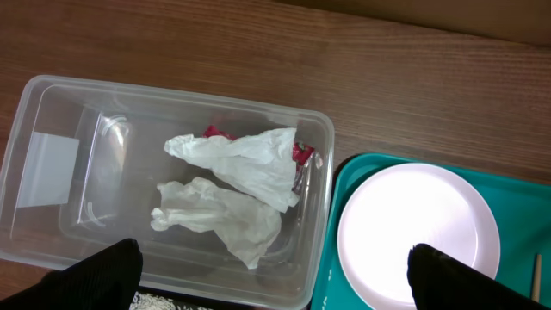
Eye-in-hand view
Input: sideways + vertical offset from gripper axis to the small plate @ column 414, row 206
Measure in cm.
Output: 17.1 centimeters right; 13.5 centimeters down
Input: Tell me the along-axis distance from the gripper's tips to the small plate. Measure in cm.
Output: 21.2 centimeters
